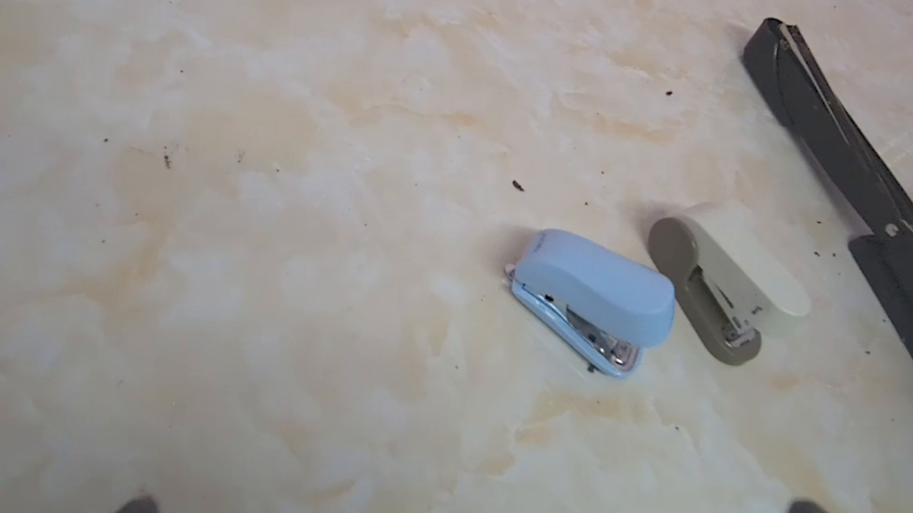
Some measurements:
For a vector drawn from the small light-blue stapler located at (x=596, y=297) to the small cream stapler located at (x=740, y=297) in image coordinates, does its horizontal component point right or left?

right

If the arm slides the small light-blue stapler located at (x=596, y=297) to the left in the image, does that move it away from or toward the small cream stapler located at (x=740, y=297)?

away from

